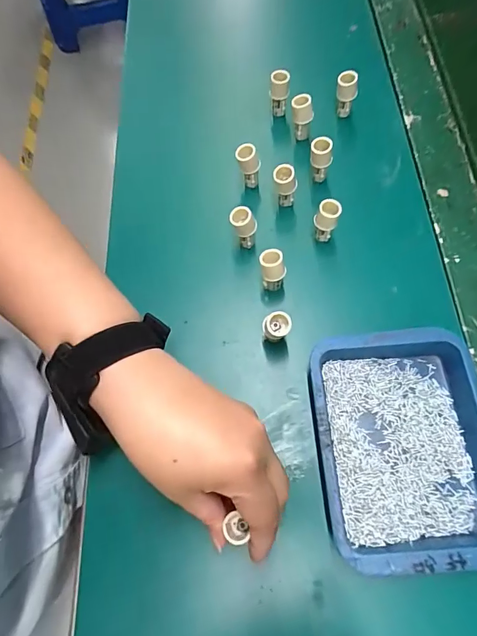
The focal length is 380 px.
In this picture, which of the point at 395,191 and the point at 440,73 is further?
the point at 440,73

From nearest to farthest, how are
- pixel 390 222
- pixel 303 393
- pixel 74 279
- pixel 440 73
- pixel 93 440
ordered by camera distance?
pixel 74 279 < pixel 93 440 < pixel 303 393 < pixel 390 222 < pixel 440 73

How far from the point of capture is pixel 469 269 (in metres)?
0.336

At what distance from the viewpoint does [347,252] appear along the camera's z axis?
35.4 cm

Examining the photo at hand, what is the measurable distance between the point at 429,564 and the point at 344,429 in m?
0.093

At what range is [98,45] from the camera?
1.380 metres

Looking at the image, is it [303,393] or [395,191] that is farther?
[395,191]

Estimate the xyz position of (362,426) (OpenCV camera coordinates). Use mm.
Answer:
(93, 82, 289)

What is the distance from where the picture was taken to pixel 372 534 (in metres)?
0.256

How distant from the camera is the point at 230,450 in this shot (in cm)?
21.0

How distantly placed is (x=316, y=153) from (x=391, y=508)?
0.292 m

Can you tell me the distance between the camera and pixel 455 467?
0.276 meters

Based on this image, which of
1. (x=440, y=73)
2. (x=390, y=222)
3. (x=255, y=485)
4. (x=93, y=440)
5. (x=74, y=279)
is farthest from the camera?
(x=440, y=73)

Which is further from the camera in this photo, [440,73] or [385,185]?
[440,73]

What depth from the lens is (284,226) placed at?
37.3 cm

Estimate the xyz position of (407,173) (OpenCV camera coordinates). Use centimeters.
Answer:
(16.5, -14.1, 37.5)

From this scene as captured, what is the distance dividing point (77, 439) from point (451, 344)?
0.279 metres

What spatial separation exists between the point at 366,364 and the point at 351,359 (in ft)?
0.041

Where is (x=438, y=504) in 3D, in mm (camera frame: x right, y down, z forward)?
(139, 130, 267)

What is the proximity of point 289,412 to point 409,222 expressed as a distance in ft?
0.682

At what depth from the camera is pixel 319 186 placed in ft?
1.260

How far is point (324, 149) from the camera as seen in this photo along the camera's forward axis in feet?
1.140

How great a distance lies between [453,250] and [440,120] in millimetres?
153
